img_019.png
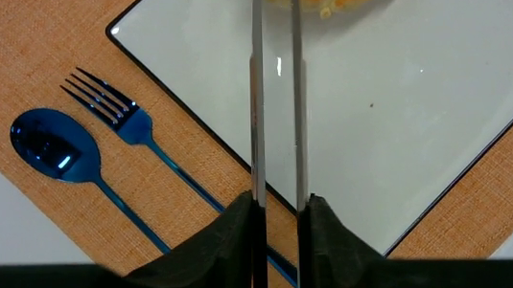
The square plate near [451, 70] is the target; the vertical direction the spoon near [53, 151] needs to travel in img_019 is up.
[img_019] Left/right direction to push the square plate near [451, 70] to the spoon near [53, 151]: left.
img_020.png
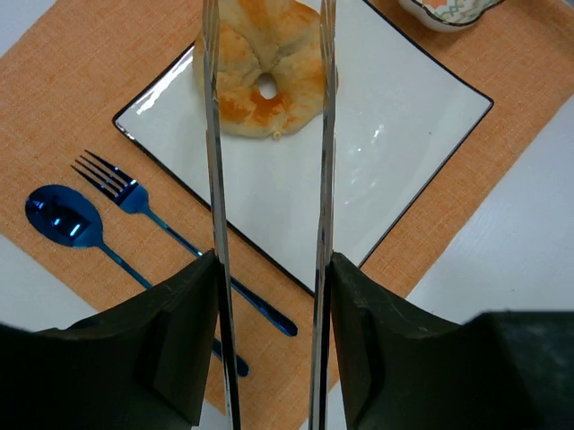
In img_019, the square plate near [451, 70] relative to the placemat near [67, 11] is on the right.
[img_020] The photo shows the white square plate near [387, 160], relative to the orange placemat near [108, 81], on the right.
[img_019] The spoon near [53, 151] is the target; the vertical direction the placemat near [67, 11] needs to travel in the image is down.
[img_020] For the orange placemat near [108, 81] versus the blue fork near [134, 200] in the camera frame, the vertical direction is up.
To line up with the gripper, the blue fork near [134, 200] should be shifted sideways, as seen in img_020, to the right.
